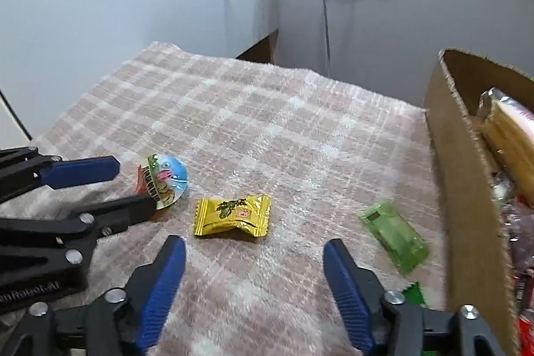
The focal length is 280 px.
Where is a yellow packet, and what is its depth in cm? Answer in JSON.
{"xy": [216, 215], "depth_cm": 15.8}
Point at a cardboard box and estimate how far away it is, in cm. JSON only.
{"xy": [480, 261], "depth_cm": 8.8}
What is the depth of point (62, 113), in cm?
26.8
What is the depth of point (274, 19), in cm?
61.7
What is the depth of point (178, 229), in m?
0.163
